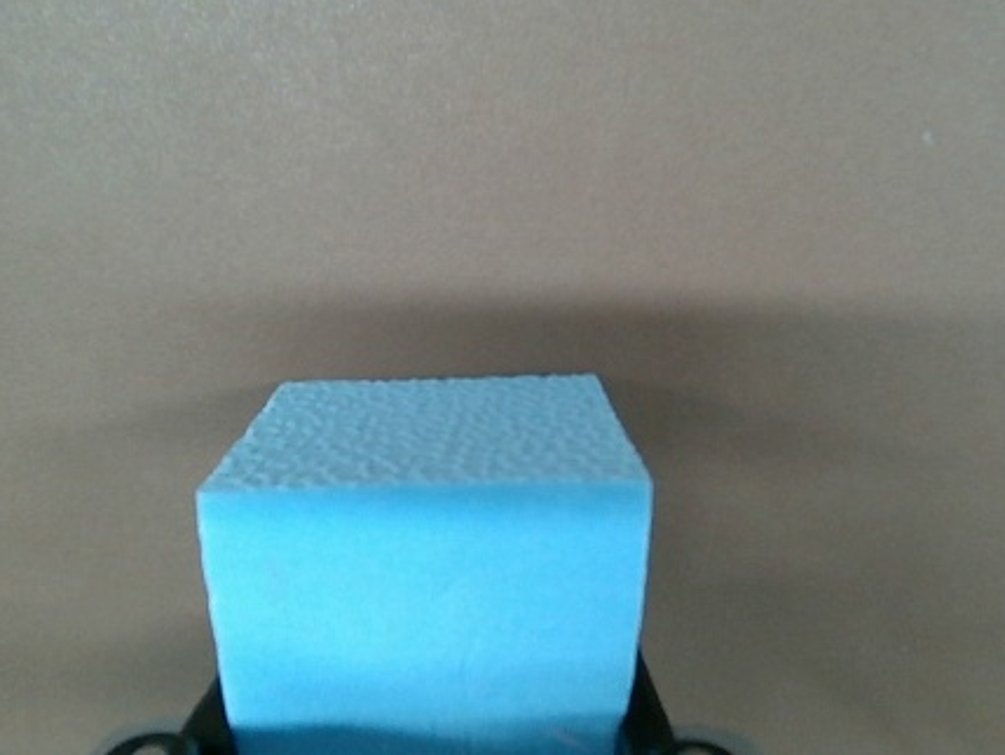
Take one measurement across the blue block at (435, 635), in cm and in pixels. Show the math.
Physical size ≈ 5.5 cm
Endpoints: (216, 643), (638, 629)
Apparent size = √((638 − 216)² + (643 − 629)²) = 422 px
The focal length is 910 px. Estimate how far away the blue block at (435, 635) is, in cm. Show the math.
Depth = focal length × physical size ÷ apparent size = 910 × 5.5 ÷ 422 = 11.9 cm
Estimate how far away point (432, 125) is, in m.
0.16
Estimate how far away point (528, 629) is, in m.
0.12
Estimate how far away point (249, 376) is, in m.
0.17
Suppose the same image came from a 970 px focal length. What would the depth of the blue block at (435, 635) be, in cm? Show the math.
Depth = focal length × physical size ÷ apparent size = 970 × 5.5 ÷ 422 = 12.6 cm
